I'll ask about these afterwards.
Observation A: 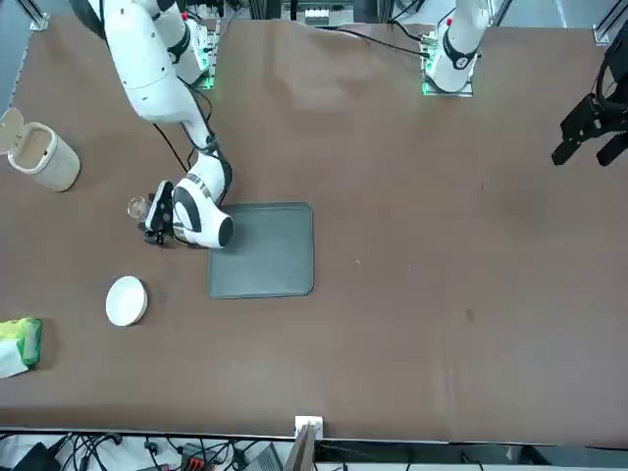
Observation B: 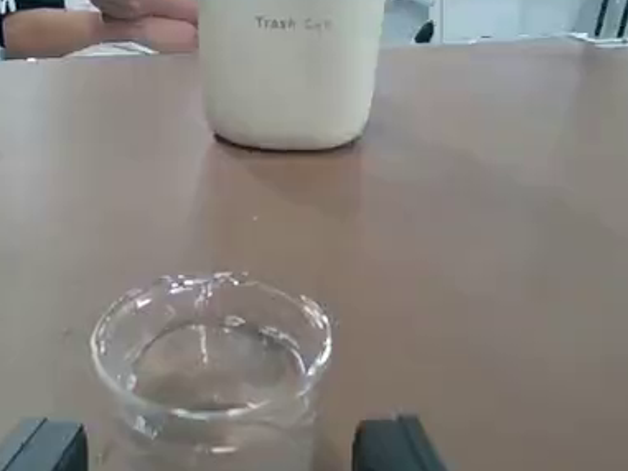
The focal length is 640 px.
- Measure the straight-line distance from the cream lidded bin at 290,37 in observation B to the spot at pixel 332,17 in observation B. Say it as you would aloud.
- one inch
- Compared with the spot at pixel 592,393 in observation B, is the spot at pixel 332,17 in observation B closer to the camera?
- no
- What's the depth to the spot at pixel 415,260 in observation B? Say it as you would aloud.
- thirteen inches
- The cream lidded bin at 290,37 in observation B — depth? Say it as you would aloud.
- sixteen inches
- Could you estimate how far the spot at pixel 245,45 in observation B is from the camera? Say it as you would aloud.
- sixteen inches
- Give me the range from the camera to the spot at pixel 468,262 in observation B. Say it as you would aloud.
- thirteen inches
